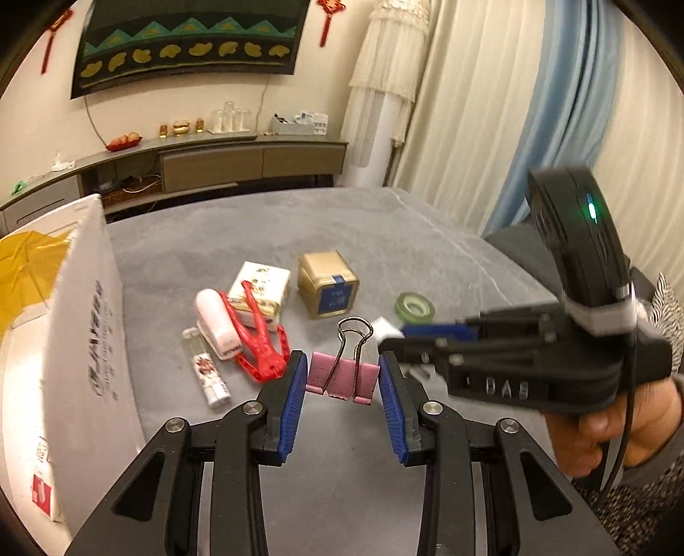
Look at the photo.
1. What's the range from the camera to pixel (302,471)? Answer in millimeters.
Roughly 155 mm.
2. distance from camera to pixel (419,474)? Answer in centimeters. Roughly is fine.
Roughly 16 cm.
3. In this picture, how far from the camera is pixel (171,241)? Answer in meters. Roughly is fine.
Roughly 0.33 m.
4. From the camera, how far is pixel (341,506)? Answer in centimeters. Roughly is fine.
Roughly 14 cm.
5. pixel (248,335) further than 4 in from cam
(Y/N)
Y.
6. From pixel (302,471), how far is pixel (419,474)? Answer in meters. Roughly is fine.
Roughly 0.09 m.
